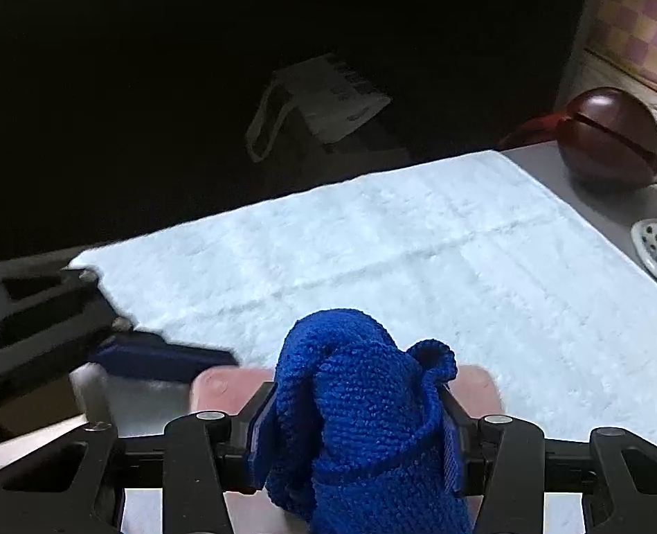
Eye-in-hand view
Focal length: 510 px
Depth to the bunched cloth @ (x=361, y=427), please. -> ~11 cm
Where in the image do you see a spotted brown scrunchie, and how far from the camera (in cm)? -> not in this picture
